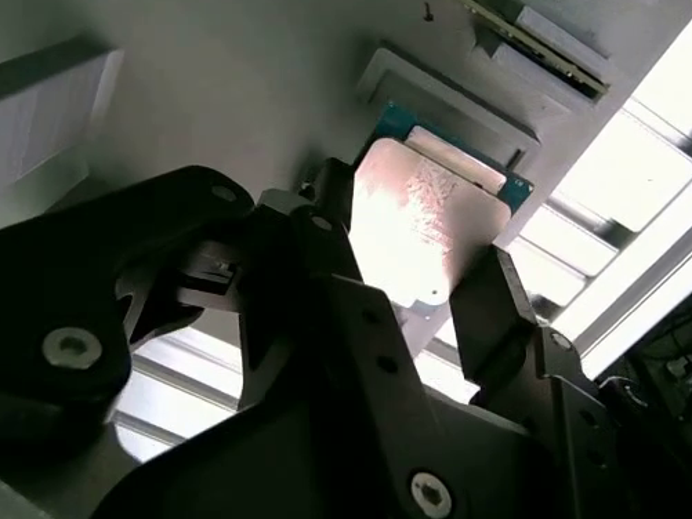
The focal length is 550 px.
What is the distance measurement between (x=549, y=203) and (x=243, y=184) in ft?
0.353

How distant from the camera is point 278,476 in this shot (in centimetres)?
6.8

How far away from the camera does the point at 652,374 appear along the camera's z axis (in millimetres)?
1215

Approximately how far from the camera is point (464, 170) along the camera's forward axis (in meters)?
0.143

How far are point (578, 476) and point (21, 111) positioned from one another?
0.466 feet

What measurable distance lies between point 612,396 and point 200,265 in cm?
8.7

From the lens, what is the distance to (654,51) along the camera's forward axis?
0.156m

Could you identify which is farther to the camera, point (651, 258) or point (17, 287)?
point (651, 258)

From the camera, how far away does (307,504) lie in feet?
0.216

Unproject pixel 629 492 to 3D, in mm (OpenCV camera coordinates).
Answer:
(43, 35, 80)

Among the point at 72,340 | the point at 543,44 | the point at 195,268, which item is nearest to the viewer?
the point at 72,340

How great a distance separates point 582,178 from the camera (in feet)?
0.607

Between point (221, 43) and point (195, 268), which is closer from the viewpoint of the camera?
point (195, 268)

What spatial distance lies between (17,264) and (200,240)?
1.35 inches

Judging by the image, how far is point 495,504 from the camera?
74 millimetres

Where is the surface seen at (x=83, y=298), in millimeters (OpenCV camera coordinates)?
(-35, 5, 76)

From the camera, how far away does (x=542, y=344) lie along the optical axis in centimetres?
11.8

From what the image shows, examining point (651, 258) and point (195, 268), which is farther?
point (651, 258)

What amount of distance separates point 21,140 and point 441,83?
0.367 ft

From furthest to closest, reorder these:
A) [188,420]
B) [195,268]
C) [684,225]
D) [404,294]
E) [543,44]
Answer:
[188,420], [684,225], [404,294], [543,44], [195,268]

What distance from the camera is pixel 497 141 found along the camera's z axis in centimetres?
16.2

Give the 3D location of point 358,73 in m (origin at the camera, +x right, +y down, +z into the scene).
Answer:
(0.004, -0.057, 0.168)
